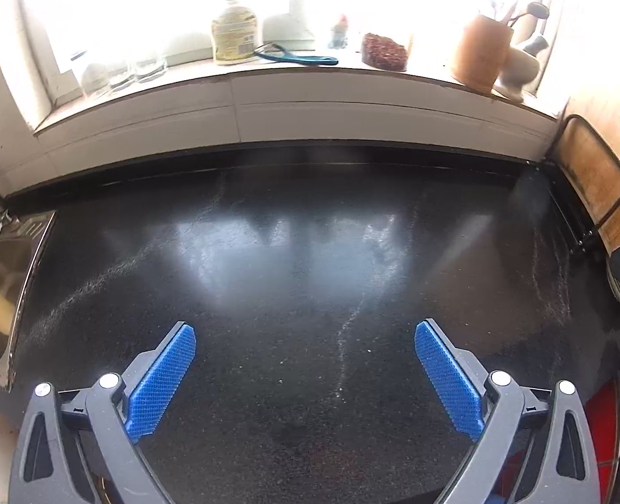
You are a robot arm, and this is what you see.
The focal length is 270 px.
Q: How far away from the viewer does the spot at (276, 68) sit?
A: Estimated at 32.3 cm.
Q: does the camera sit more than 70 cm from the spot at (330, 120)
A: nope
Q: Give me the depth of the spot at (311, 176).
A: Close to 44.0 cm.
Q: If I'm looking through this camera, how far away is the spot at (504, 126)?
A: I'd say 39.5 cm.
